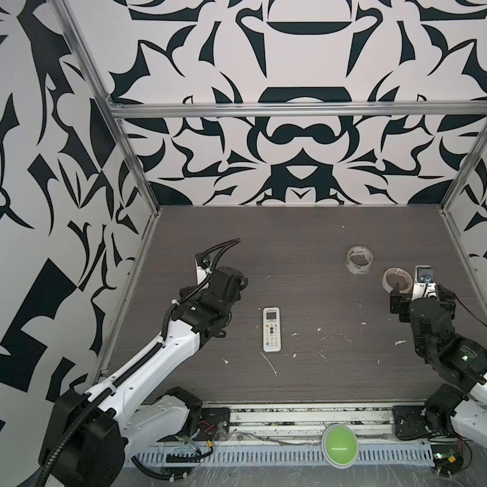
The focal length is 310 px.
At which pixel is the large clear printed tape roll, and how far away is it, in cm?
(354, 269), 100.8 cm
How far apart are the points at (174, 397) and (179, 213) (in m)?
0.74
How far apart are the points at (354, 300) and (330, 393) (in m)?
0.29
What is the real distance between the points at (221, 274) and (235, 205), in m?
0.67
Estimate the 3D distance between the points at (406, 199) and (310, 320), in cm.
67.3
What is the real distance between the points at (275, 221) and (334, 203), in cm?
25.4
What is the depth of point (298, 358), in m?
0.86
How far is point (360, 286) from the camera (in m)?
1.01
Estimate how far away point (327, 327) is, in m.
0.93
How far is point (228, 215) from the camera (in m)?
1.24
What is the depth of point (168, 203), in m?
1.25
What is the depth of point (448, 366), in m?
0.55
